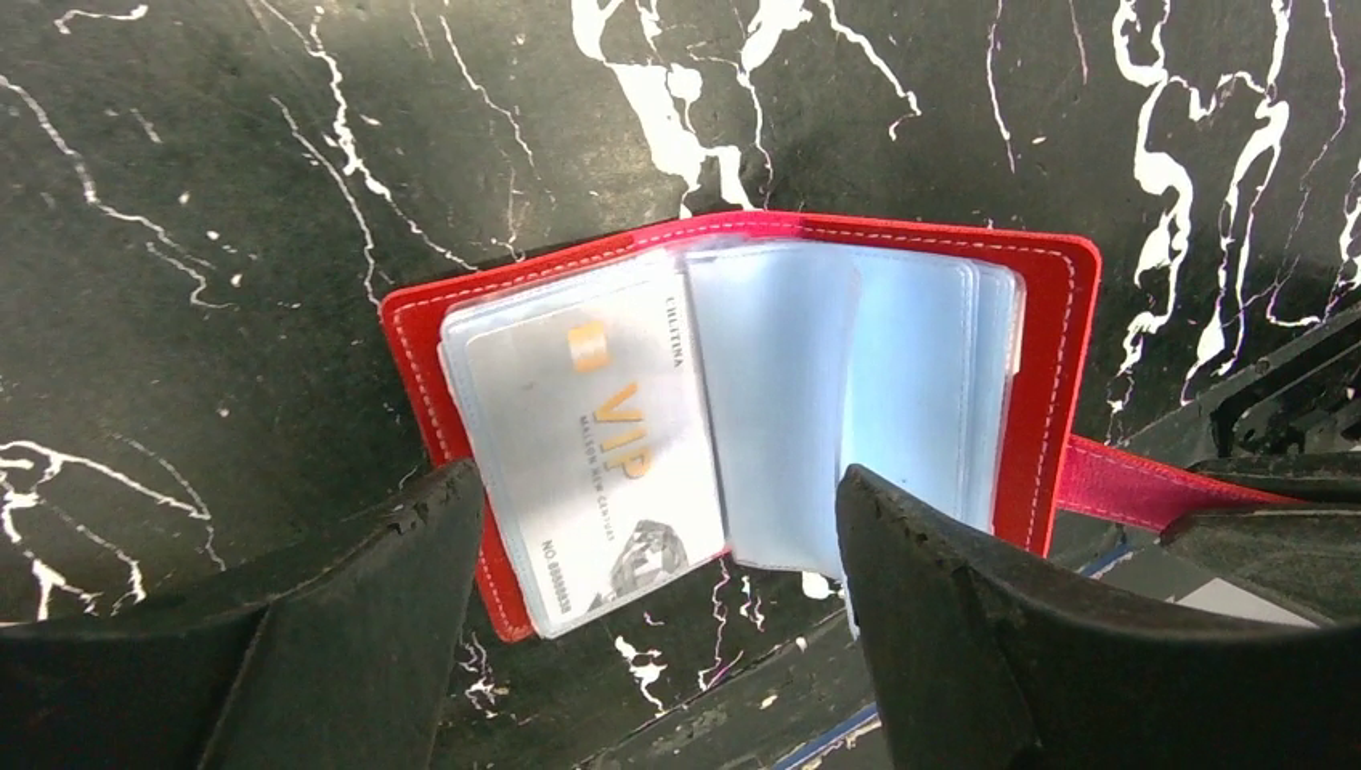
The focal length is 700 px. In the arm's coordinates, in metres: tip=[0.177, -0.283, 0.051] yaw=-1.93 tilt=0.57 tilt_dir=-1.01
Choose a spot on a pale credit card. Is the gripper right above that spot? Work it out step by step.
Pale credit card: pixel (588, 425)
Going straight down, the gripper lands at: (628, 433)
Error right in the picture ≈ -0.009 m
Error up in the picture ≈ 0.004 m
Picture right, in the arm's axes = (cos(yaw), sin(yaw)) = (cos(-1.93), sin(-1.93)) = (-0.352, -0.936)
Picture up, in the arm's axes = (-sin(yaw), cos(yaw)) = (0.936, -0.352)
Move = error right · picture right + error up · picture up = -0.009 · (-0.352, -0.936) + 0.004 · (0.936, -0.352) = (0.007, 0.007) m
Target = tip + move = (0.177, -0.283) + (0.007, 0.007) = (0.184, -0.276) m
Distance to move = √(0.007² + 0.007²) = 0.010 m
Lined up (within 0.02 m)? 0.010 < 0.02, so yes
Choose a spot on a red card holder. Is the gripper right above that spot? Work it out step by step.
Red card holder: pixel (1056, 263)
Going straight down, the gripper lands at: (628, 433)
Error right in the picture ≈ 0.066 m
Error up in the picture ≈ 0.047 m
Picture right, in the arm's axes = (cos(yaw), sin(yaw)) = (cos(-1.93), sin(-1.93)) = (-0.352, -0.936)
Picture up, in the arm's axes = (-sin(yaw), cos(yaw)) = (0.936, -0.352)
Move = error right · picture right + error up · picture up = 0.066 · (-0.352, -0.936) + 0.047 · (0.936, -0.352) = (0.021, -0.078) m
Target = tip + move = (0.177, -0.283) + (0.021, -0.078) = (0.198, -0.361) m
Distance to move = √(0.021² + (-0.078)²) = 0.081 m
Lined up (within 0.02 m)? 0.081 ≥ 0.02, so no
